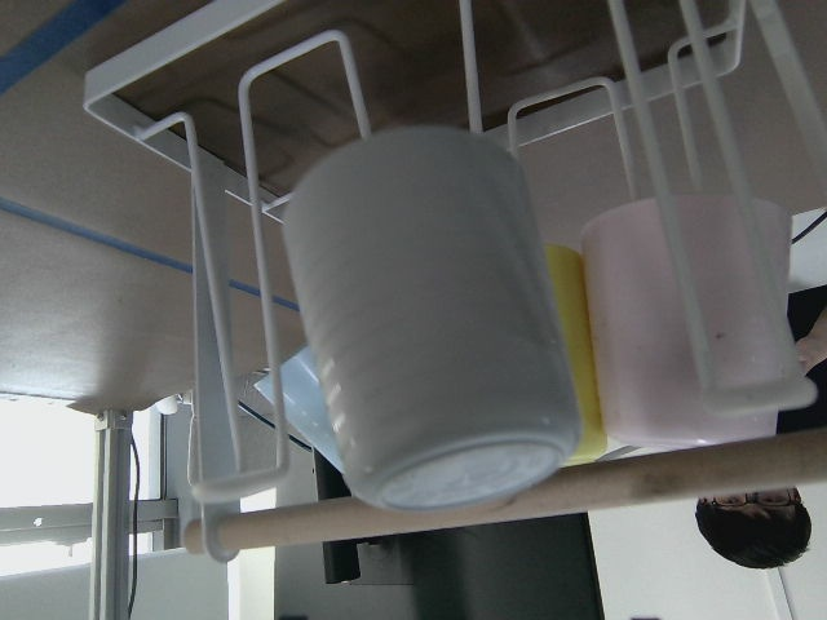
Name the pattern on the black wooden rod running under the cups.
The rod is light tan, not black, and has no obvious pattern.
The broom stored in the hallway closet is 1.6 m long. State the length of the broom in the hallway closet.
The broom is 1.6 m long.
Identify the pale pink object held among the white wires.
It is a pink cup.
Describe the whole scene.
The view appears upside down, with a white wire rack holding a greyish-white cup and a pink cup, and something yellow between them. A light wooden rod runs across the rack, and a brown surface fills the top of the picture. In the background there are a bright window, dark equipment and part of a person with dark hair and glasses.
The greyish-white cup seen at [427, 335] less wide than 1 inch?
no
